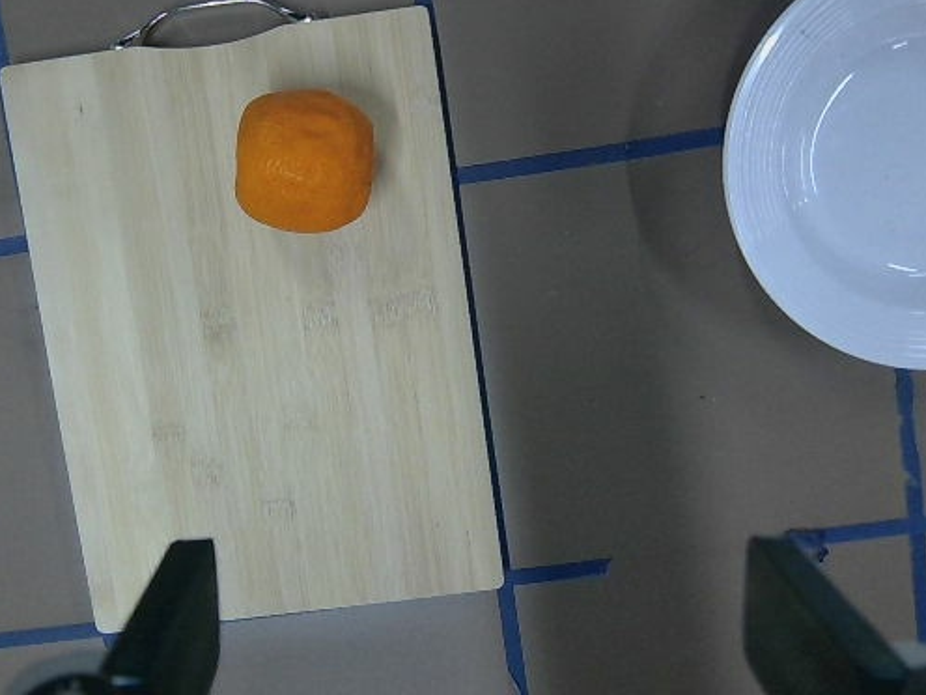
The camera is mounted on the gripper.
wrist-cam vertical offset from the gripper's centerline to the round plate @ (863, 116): 94 mm up.
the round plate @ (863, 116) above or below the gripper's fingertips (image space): Above.
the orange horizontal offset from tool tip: 63 mm to the left.
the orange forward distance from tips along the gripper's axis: 257 mm.
